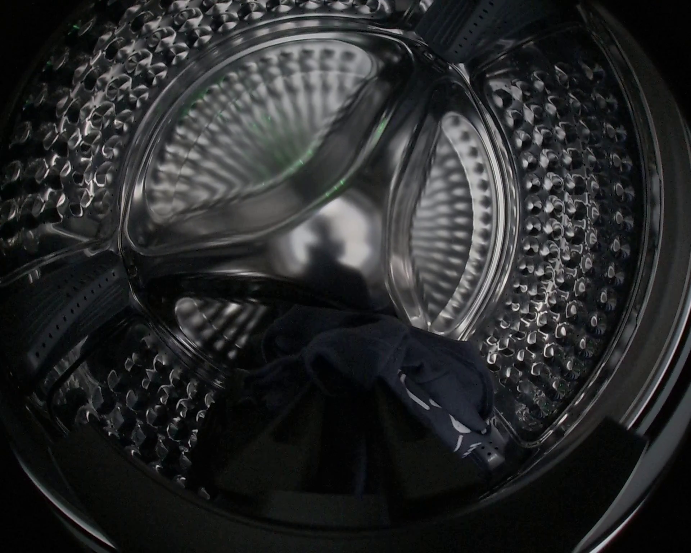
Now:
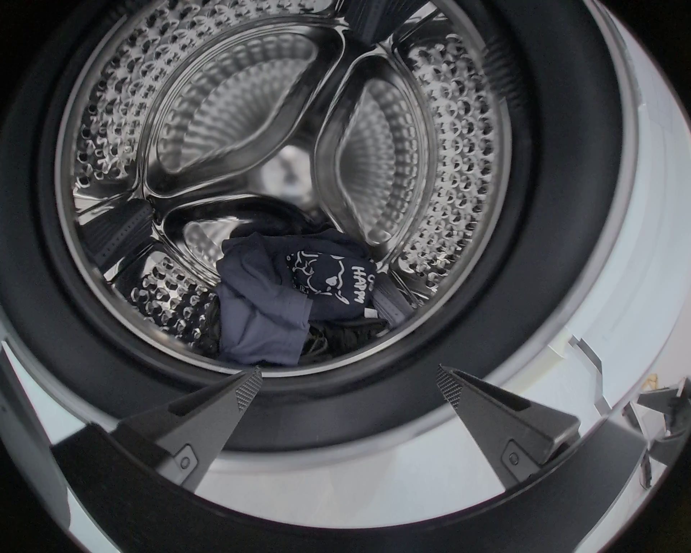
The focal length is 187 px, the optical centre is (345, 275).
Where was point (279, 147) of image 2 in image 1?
[327, 198]
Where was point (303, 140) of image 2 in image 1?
[361, 192]
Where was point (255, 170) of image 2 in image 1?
[280, 235]
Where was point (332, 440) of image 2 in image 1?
out of view
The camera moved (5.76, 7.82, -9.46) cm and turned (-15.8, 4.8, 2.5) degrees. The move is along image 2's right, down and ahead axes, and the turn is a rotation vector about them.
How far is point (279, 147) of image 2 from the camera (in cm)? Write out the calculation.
Match in image 1: (327, 198)
Lens distortion: too large to triangulate
Estimated depth ~ 21.3 cm
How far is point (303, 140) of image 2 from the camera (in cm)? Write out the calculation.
Match in image 1: (361, 192)
Lens distortion: too large to triangulate
Estimated depth ~ 21.4 cm
